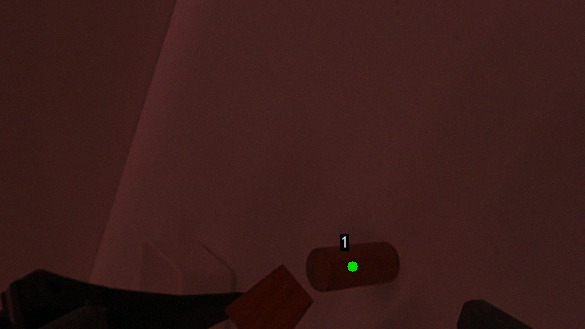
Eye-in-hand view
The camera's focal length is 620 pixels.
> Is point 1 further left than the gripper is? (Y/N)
N
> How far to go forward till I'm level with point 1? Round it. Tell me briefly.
6 in from the fingertips.
